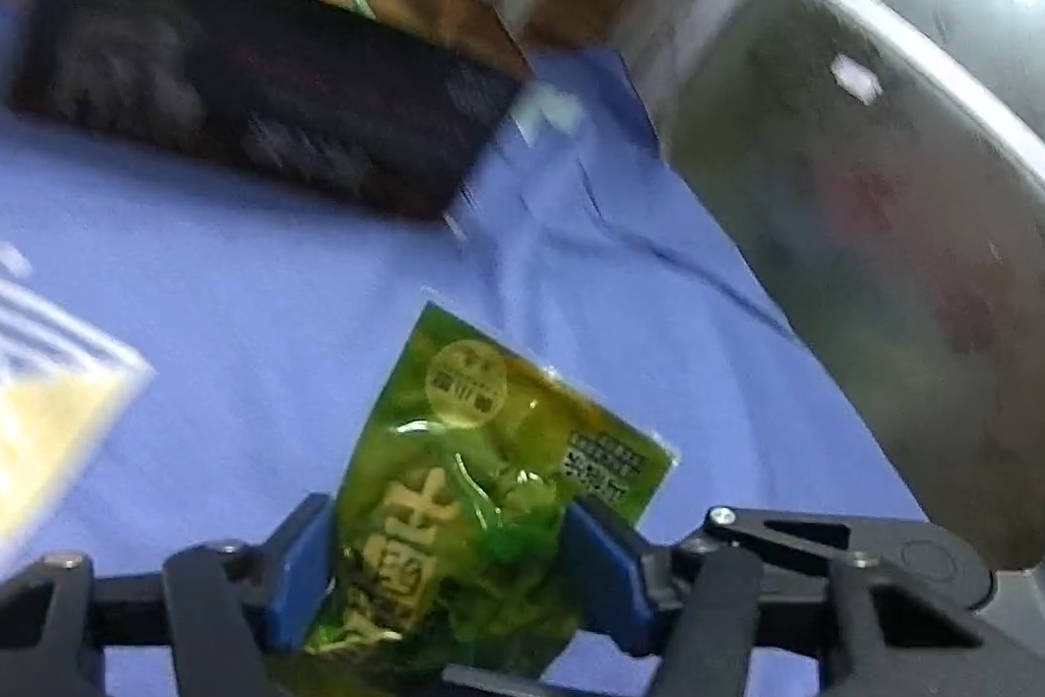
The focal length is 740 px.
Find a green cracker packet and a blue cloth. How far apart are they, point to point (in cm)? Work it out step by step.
Green cracker packet: pixel (473, 453), depth ≈ 15.1 cm
Blue cloth: pixel (282, 284), depth ≈ 24.4 cm
Gap in the image plane ≈ 7.6 cm
Depth gap = 24.4 - 15.1 = 9.3 cm
Distance = sqrt(gap in the image plane^2 + depth gap^2) = sqrt(7.6^2 + 9.3^2) = 12.0 cm
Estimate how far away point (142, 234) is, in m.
0.223
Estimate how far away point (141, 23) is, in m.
0.232
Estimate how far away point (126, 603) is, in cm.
8.7
